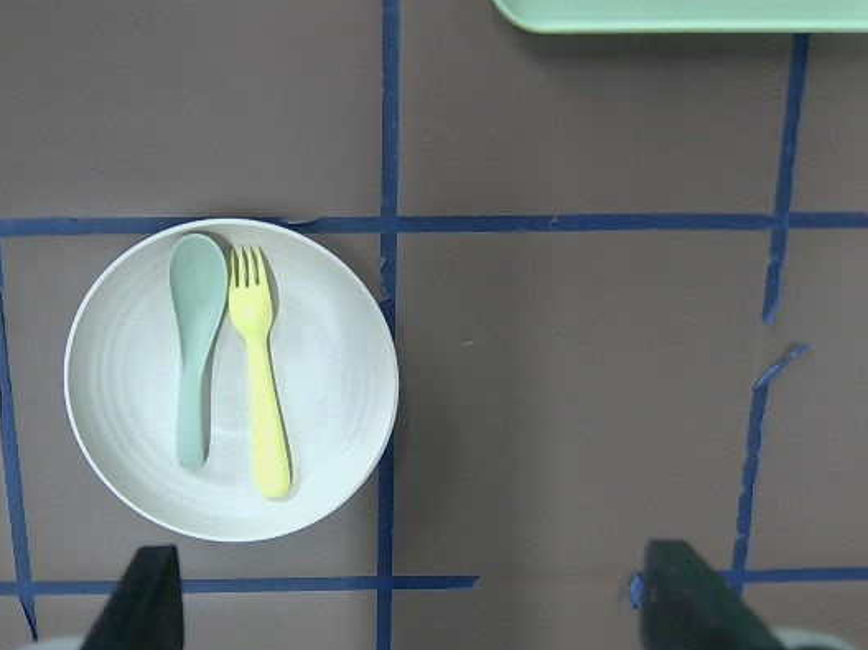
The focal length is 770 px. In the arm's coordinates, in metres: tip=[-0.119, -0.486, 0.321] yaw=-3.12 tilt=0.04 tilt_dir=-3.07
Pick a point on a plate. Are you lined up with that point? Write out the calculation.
Plate: at (331, 341)
Going straight down, the gripper lands at: (363, 336)
Gap right in the image ≈ -0.019 m
Gap up in the image ≈ -0.005 m
Image right, in the arm's axes = (cos(yaw), sin(yaw)) = (cos(-3.12), sin(-3.12)) = (-1.000, -0.022)
Image up, in the arm's axes = (-sin(yaw), cos(yaw)) = (0.022, -1.000)
Move = gap right × image right + gap up × image up = -0.019 × (-1.000, -0.022) + (-0.005) × (0.022, -1.000) = (0.019, 0.005) m
New position = tip + move = (-0.119, -0.486) + (0.019, 0.005) = (-0.100, -0.481) m
Distance to move = √(0.019² + 0.005²) = 0.01965 m
Lined up (within 0.02 m)? 0.01965 < 0.02, so yes
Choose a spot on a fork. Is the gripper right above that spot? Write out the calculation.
Fork: at (251, 311)
Going straight down, the gripper lands at: (363, 336)
Gap right in the image ≈ -0.066 m
Gap up in the image ≈ 0.016 m
Image right, in the arm's axes = (cos(yaw), sin(yaw)) = (cos(-3.12), sin(-3.12)) = (-1.000, -0.022)
Image up, in the arm's axes = (-sin(yaw), cos(yaw)) = (0.022, -1.000)
Move = gap right × image right + gap up × image up = -0.066 × (-1.000, -0.022) + 0.016 × (0.022, -1.000) = (0.066, -0.015) m
New position = tip + move = (-0.119, -0.486) + (0.066, -0.015) = (-0.053, -0.501) m
Distance to move = √(0.066² + (-0.015)²) = 0.068 m
Lined up (within 0.02 m)? 0.068 ≥ 0.02, so no
